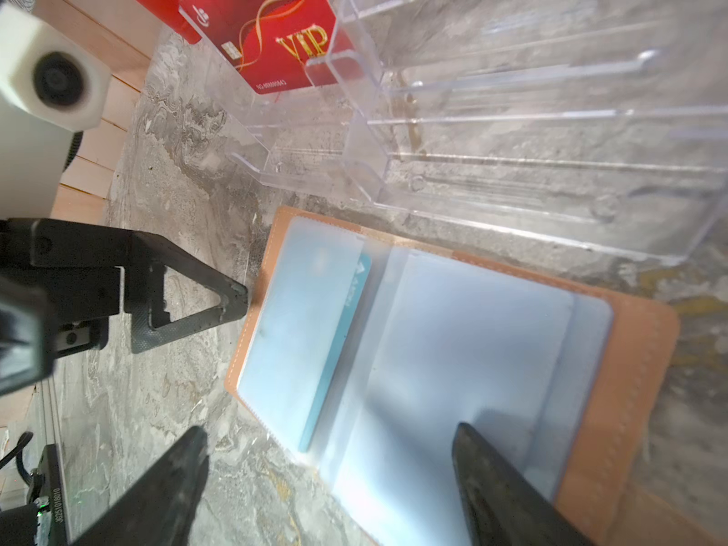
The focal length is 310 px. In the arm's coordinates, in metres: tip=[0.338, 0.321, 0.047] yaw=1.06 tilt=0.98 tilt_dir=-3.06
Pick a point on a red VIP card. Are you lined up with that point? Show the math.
Red VIP card: pixel (269, 35)
Where the gripper would land, going straight down: (379, 431)
Error right in the picture ~ -0.021 m
Error up in the picture ~ 0.154 m
Picture right, in the arm's axes = (cos(yaw), sin(yaw)) = (cos(1.06), sin(1.06)) = (0.489, 0.872)
Picture up, in the arm's axes = (-sin(yaw), cos(yaw)) = (-0.872, 0.489)
Move = error right * picture right + error up * picture up = -0.021 * (0.489, 0.872) + 0.154 * (-0.872, 0.489) = (-0.145, 0.057) m
Target = tip + move = (0.338, 0.321) + (-0.145, 0.057) = (0.193, 0.378) m
Distance to move = sqrt((-0.145)**2 + 0.057**2) = 0.156 m
Lined up (within 0.02 m)? 0.156 >= 0.02, so no
